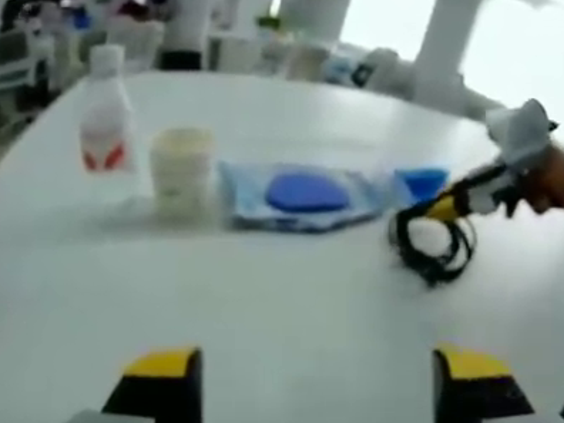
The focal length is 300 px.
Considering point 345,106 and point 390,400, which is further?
point 345,106

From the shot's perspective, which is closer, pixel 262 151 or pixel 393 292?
pixel 393 292

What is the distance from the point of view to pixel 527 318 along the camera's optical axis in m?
0.26

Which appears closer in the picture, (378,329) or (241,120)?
(378,329)

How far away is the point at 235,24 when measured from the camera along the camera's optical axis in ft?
14.89

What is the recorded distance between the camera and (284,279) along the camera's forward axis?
267 millimetres

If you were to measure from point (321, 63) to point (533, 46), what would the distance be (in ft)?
6.85

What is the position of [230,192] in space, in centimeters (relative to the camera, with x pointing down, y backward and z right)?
(-2.2, -35.6, -6.2)

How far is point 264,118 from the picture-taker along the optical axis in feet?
2.01

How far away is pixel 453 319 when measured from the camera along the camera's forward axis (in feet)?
0.83

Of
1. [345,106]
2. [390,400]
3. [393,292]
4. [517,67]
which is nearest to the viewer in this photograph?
[390,400]

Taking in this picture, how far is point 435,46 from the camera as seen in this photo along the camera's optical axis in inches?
95.51

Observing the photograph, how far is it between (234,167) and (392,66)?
2299 millimetres

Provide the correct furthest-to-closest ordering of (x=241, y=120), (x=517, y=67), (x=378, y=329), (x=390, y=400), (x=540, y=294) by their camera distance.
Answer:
(x=517, y=67) > (x=241, y=120) > (x=540, y=294) > (x=378, y=329) > (x=390, y=400)

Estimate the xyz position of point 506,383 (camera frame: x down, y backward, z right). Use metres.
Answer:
(0.053, -0.062, 0.067)

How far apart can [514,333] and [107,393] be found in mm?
387

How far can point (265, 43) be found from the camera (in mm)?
2681

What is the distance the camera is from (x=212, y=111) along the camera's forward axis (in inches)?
23.65

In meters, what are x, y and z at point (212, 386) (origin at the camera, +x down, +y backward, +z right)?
(0.115, -0.174, -0.049)

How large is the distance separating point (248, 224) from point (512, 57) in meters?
2.79

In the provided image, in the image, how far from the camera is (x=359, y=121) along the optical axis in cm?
74.6

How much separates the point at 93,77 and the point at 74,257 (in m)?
0.16

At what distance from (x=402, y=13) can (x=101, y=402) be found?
4.04 metres
